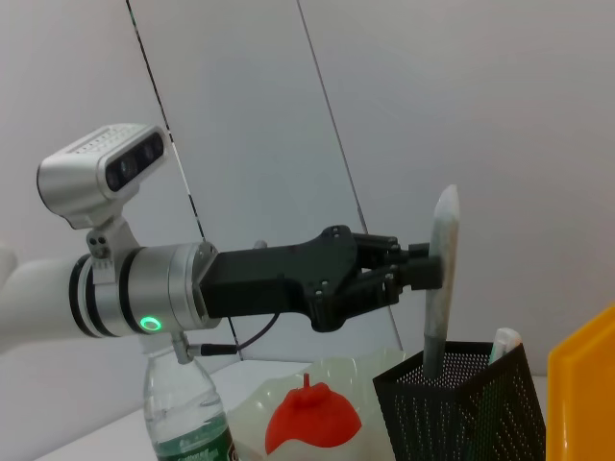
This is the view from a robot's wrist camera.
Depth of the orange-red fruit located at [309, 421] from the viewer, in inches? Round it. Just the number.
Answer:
20
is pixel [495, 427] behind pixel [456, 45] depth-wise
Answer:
no
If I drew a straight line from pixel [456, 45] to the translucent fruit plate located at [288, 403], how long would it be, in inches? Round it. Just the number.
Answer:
15
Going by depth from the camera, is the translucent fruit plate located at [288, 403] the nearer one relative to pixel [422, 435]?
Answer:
no
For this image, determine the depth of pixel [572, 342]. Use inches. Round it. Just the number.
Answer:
13
